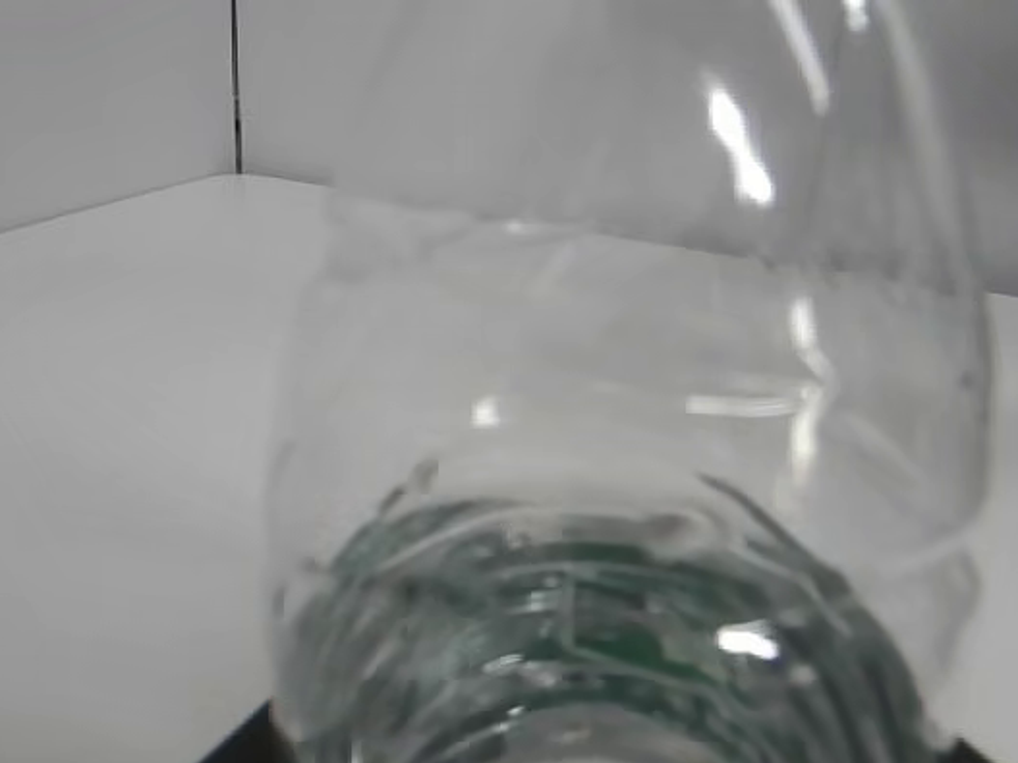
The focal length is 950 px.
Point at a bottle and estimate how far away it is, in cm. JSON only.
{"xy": [628, 478], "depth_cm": 30.0}
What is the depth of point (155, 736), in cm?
18.9
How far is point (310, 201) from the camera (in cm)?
58.5
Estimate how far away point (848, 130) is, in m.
0.49
